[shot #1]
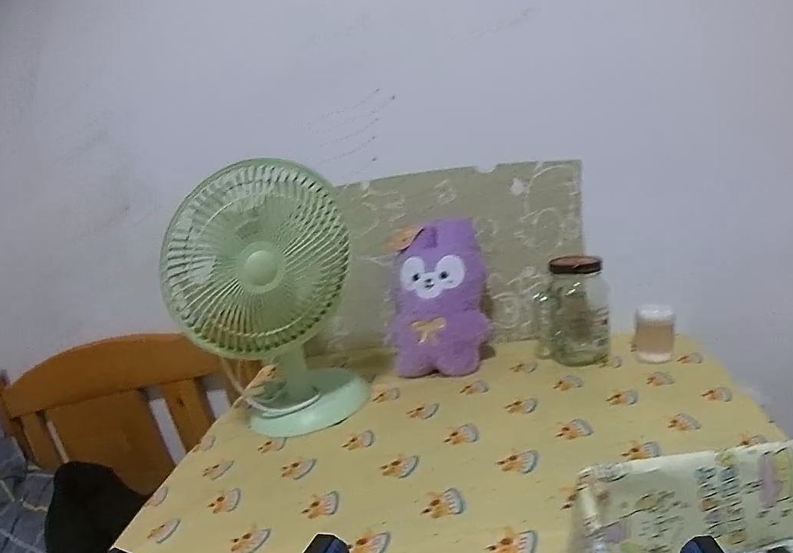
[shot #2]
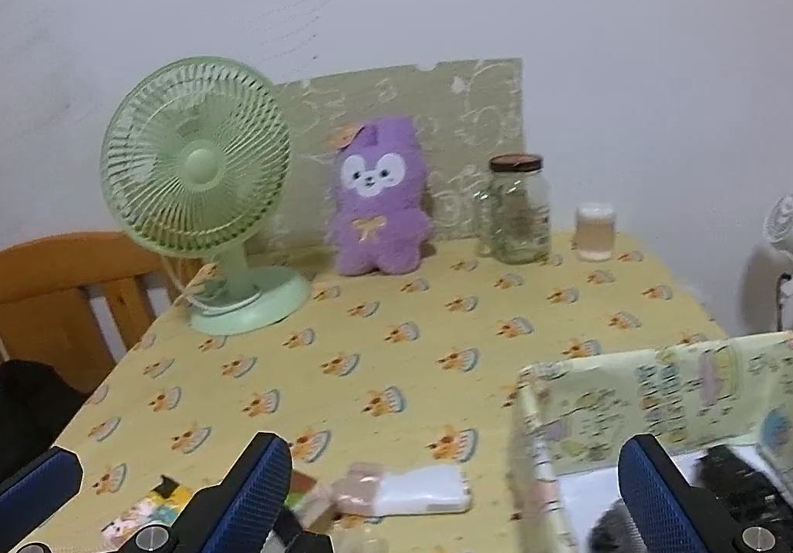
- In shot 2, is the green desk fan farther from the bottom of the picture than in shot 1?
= yes
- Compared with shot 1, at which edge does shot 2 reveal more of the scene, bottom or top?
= bottom
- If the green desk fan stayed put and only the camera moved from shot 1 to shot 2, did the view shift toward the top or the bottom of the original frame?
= the bottom
